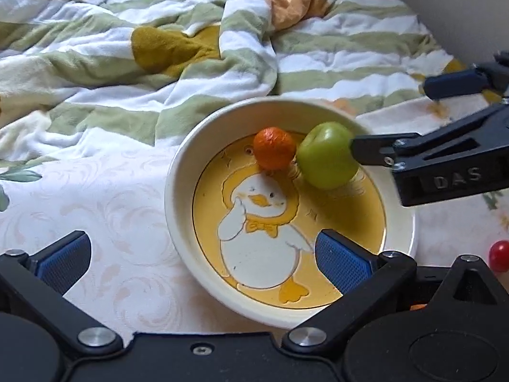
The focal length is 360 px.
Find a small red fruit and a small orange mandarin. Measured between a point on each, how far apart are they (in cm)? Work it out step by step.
Small red fruit: at (502, 255), depth ≈ 22.4 cm
Small orange mandarin: at (274, 148), depth ≈ 27.3 cm
Gap across the image ≈ 23.1 cm
Depth gap = 27.3 - 22.4 = 4.9 cm
Total distance = sqrt(gap across the image^2 + depth gap^2) = sqrt(23.1^2 + 4.9^2) = 23.6 cm
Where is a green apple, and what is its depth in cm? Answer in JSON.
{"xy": [326, 155], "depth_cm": 25.6}
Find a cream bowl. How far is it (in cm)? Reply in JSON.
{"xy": [178, 153], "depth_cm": 26.5}
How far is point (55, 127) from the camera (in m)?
0.563
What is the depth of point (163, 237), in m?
0.262
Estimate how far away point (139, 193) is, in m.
0.285
